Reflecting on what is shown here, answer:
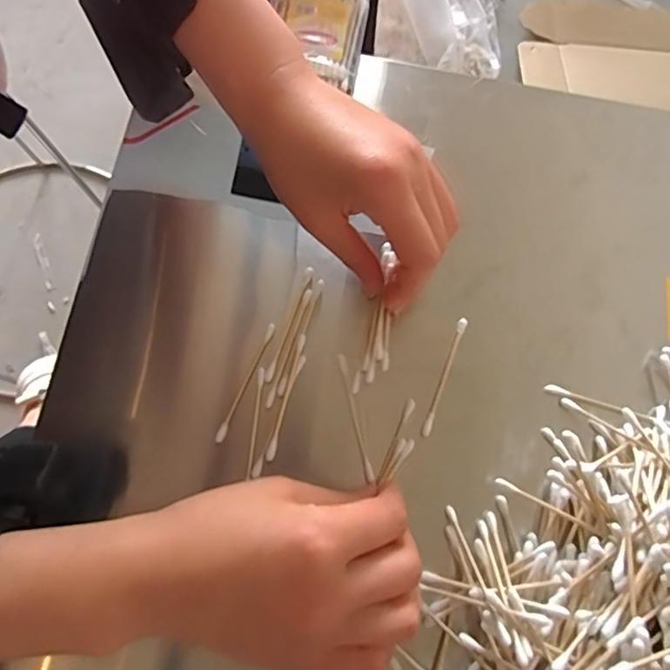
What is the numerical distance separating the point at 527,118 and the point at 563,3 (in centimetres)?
77.1

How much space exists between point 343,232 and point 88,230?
663 mm

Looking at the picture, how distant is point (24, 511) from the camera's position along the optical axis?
0.25 meters

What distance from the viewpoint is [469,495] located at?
30.7 centimetres

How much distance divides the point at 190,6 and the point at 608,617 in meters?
0.34

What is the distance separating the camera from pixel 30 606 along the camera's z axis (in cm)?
21.4

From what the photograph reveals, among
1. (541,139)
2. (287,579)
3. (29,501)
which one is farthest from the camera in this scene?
(541,139)

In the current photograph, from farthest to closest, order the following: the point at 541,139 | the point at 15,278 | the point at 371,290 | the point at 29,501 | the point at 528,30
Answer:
the point at 528,30 → the point at 15,278 → the point at 541,139 → the point at 371,290 → the point at 29,501

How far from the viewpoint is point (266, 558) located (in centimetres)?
22.4

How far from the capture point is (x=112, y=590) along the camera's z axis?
0.22 metres

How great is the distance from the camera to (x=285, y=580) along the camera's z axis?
222 mm

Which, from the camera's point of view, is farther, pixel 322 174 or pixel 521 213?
pixel 521 213

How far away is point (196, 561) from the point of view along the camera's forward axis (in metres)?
0.23

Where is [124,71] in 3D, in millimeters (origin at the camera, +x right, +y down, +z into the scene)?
(-117, -147, 310)

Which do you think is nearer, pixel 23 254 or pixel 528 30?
pixel 23 254

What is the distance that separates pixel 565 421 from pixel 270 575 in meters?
0.19

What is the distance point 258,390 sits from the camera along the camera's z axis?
12.48 inches

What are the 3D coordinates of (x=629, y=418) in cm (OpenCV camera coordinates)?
(16.1, 4.5, 30.4)

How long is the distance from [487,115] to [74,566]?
34.8 cm

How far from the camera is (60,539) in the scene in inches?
8.91

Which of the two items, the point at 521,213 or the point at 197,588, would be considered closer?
the point at 197,588

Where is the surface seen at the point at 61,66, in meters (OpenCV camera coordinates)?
(-0.438, -0.429, 0.891)

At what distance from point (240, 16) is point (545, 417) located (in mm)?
265
